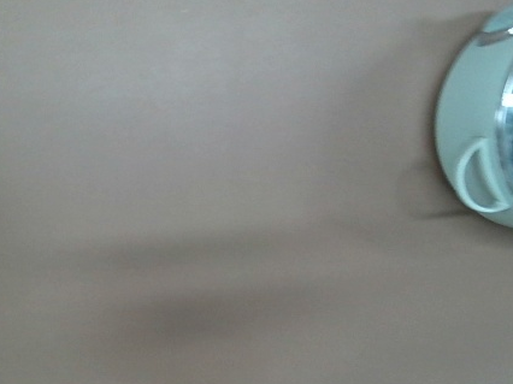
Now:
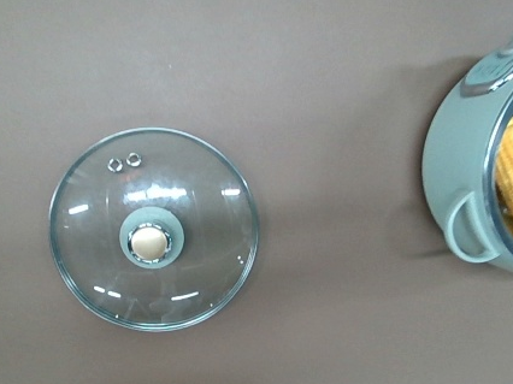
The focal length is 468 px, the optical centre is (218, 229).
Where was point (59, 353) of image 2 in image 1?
[64, 296]
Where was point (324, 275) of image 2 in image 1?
[331, 230]
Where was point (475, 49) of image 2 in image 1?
[496, 5]
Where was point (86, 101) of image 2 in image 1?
[100, 43]
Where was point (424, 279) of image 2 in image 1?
[433, 241]
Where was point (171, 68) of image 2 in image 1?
[186, 12]
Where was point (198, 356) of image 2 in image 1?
[201, 307]
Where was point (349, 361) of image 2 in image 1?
[353, 321]
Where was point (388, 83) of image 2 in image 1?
[404, 36]
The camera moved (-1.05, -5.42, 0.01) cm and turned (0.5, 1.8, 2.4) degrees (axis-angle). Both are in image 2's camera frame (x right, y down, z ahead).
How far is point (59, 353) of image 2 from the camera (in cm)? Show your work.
Match in image 1: (64, 296)
Lens distortion: small
Without the rotation = (64, 296) rotated by (-0.5, -1.8, -2.4) degrees = (50, 308)
Parallax in y = 308 - 353 = -45 px
Pixels from centre = 308 - 229 = 79 px
Depth = (focal length * move down - pixels from centre * move ahead) / parallax = (468 * (-5.42) - 79 * 0.01) / (-45) = (-2536.56 - 0.79) / (-45) = -2537.35 / (-45) = 56.4 cm
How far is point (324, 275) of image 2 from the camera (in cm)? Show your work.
Match in image 1: (331, 230)
Lens distortion: small
Without the rotation = (331, 230) rotated by (-0.5, -1.8, -2.4) degrees = (316, 230)
Parallax in y = 230 - 275 = -45 px
Pixels from centre = 230 - 229 = 1 px
Depth = (focal length * move down - pixels from centre * move ahead) / parallax = (468 * (-5.42) - 1 * 0.01) / (-45) = (-2536.56 - 0.01) / (-45) = -2536.57 / (-45) = 56.4 cm
